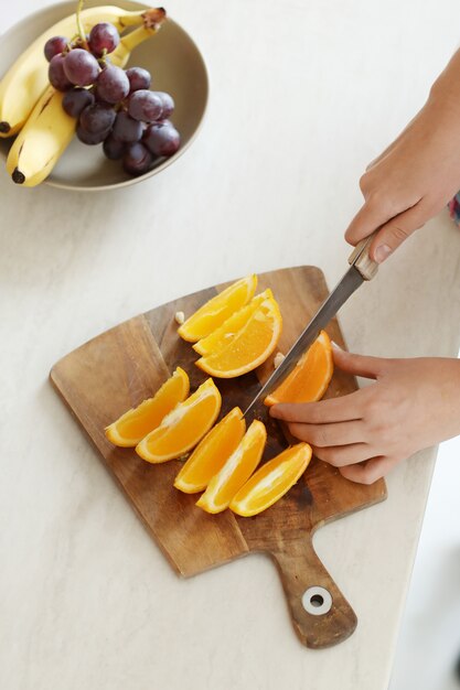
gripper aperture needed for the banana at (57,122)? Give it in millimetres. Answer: 35
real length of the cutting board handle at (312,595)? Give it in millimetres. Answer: 78
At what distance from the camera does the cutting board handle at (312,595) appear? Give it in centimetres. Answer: 89.4
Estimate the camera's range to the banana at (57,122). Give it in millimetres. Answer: 978
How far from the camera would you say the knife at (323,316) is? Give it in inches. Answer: 36.2
